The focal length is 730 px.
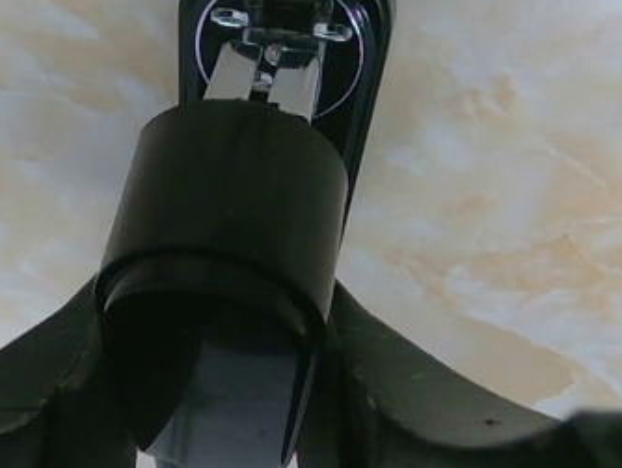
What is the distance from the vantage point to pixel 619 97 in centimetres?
13.1

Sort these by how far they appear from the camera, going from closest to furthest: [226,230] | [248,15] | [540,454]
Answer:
1. [540,454]
2. [226,230]
3. [248,15]

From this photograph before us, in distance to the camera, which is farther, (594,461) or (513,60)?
(513,60)

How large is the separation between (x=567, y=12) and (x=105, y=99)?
0.087 meters

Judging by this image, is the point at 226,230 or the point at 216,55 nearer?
the point at 226,230

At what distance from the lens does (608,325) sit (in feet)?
0.555

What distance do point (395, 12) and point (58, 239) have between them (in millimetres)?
101

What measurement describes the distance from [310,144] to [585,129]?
69 millimetres

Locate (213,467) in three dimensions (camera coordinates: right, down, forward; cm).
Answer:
(-1.3, 3.0, 9.6)

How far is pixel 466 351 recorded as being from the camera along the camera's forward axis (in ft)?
0.597

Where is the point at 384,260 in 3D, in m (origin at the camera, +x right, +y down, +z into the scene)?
(0.016, 0.005, 0.165)

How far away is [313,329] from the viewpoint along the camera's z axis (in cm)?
8.1

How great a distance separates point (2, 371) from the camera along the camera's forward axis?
0.081 m

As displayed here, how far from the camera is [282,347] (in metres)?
0.079

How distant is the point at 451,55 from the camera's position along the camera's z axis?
129 millimetres

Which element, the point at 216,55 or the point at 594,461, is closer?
the point at 594,461

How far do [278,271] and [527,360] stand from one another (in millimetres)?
119

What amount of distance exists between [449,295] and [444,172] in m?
0.035

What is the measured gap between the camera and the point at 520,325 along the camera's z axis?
0.173 meters

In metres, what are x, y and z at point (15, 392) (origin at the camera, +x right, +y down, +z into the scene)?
(-0.031, 0.017, 0.074)

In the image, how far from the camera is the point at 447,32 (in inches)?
4.97

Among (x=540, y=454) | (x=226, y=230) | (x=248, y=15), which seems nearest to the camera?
(x=540, y=454)
